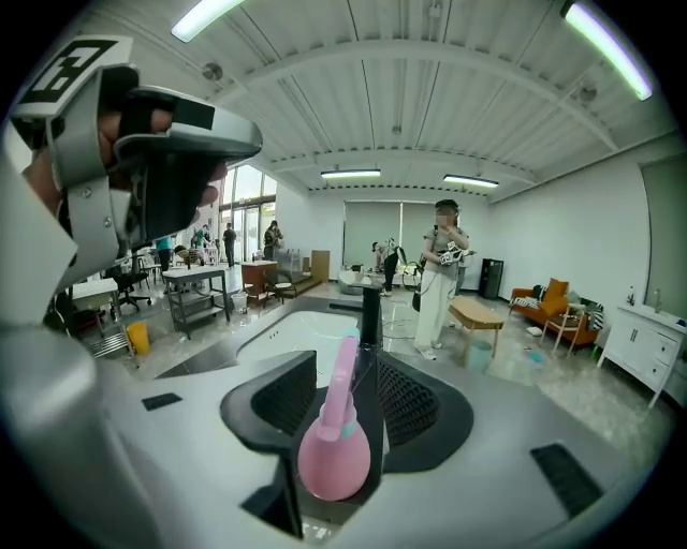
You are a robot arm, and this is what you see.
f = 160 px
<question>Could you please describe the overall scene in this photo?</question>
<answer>A wide fisheye view shows a bright, spacious room with a white ceiling, long strip lights and several people among tables and chairs. In the foreground, a grey gripper with dark textured jaws is around a pink object, and a hand in a metallic device is visible at the upper left. An orange armchair and a white cabinet stand on the right side.</answer>
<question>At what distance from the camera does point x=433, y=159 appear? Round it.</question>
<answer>around 238 cm</answer>
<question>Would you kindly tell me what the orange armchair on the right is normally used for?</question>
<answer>Sitting and relaxing</answer>
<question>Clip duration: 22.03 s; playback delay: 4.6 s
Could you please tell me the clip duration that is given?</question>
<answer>The clip duration is 22.03 s.</answer>
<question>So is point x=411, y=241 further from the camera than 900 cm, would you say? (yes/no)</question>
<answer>no</answer>
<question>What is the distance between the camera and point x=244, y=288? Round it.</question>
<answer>around 269 cm</answer>
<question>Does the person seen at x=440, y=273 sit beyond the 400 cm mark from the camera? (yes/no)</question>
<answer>no</answer>
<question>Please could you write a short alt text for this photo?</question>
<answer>Fisheye view from a gripper in a large, bright workspace with people and furniture in the background.</answer>
